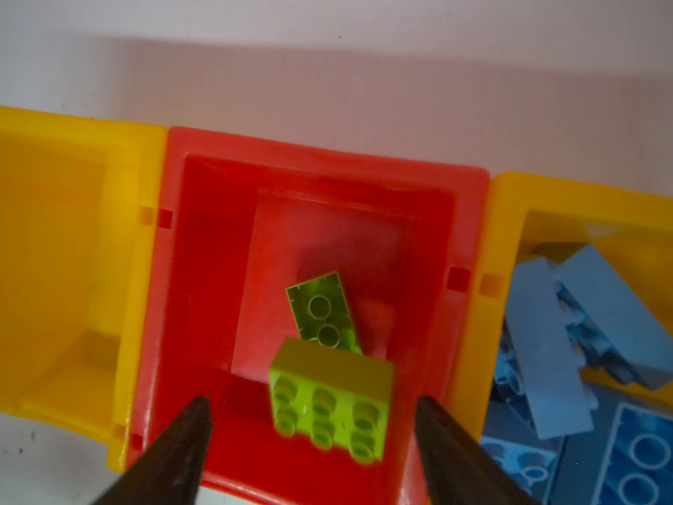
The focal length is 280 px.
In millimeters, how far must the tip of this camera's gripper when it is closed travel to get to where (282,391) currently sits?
23

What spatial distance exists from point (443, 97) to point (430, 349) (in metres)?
0.141

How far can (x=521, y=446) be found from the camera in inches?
5.16

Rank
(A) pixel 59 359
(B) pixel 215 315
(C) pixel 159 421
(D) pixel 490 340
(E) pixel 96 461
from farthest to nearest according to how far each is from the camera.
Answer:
(E) pixel 96 461, (A) pixel 59 359, (B) pixel 215 315, (C) pixel 159 421, (D) pixel 490 340

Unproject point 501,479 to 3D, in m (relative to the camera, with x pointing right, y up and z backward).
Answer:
(0.037, -0.049, -0.069)

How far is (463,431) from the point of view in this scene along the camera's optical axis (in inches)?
3.30

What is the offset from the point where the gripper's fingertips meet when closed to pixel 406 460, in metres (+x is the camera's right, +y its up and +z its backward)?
(0.035, -0.020, -0.011)

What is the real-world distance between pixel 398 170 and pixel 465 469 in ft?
0.275

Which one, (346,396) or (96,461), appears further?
(96,461)

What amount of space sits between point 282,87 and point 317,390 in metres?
0.170

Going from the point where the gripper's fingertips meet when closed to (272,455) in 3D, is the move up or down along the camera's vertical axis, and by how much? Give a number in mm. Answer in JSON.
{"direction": "down", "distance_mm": 63}

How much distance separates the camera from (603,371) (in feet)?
0.477

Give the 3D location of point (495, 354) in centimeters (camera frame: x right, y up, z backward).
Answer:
(5.3, -3.2, -10.1)

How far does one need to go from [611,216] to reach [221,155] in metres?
0.132

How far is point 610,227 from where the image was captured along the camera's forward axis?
0.101 metres

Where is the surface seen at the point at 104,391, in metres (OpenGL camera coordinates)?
(-0.160, -0.089, -0.180)

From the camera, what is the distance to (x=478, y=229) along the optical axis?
0.100 meters

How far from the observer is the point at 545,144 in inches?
6.72

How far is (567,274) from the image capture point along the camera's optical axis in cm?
13.9

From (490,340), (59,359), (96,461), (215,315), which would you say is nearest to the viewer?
(490,340)

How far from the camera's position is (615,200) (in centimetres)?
9.6

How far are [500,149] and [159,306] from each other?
194 millimetres

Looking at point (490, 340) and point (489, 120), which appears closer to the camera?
point (490, 340)

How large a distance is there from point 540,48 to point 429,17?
63mm

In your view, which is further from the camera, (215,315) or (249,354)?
(249,354)

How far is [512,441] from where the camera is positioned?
0.432ft

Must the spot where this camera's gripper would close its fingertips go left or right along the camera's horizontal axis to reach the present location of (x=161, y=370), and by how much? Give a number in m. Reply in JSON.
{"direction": "left", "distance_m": 0.066}
